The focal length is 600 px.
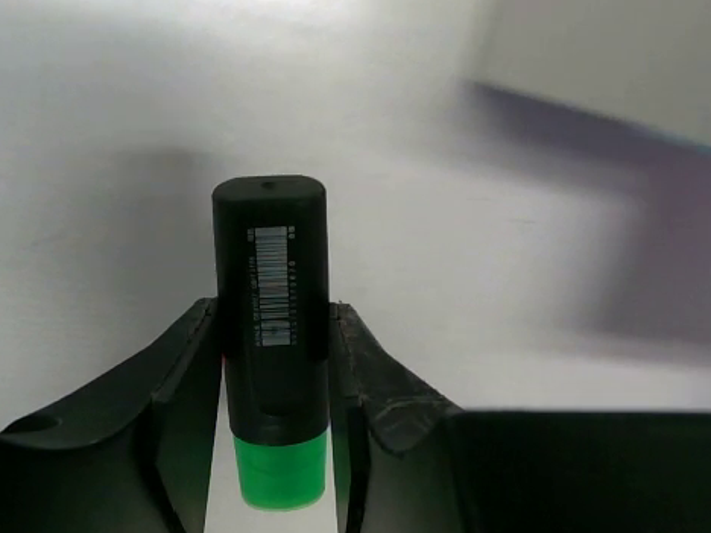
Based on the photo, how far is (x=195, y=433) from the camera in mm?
106

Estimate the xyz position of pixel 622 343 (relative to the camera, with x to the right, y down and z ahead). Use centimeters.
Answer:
(12.1, 3.5, 28.5)

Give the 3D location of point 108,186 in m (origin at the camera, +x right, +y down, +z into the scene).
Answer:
(-0.079, -0.026, 0.184)

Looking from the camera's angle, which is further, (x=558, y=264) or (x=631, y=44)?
(x=558, y=264)

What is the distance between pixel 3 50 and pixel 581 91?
161 millimetres

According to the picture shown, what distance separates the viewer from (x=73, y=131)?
0.174 m

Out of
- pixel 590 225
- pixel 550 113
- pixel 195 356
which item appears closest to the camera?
pixel 195 356

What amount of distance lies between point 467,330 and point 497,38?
11.5 centimetres

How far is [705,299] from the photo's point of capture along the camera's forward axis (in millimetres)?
289

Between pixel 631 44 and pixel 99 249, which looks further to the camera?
pixel 99 249

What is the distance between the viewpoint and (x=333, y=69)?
0.627ft

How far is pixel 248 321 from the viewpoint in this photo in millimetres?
138

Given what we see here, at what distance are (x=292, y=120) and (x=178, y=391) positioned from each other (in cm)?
12.4

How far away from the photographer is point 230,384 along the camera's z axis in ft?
0.493

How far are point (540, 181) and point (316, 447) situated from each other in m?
0.136

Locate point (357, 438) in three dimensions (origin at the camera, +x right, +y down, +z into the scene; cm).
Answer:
(0.0, 2.1, 7.6)

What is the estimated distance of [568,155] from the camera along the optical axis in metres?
0.232

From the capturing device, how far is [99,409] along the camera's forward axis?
7.8cm

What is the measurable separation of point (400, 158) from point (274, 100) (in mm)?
50

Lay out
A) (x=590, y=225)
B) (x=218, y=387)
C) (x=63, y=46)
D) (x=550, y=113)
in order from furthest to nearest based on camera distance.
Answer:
(x=590, y=225) → (x=550, y=113) → (x=63, y=46) → (x=218, y=387)

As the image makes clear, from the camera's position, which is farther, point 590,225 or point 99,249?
point 590,225

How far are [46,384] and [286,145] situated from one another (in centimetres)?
12.2

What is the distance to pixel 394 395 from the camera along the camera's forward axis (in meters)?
0.088
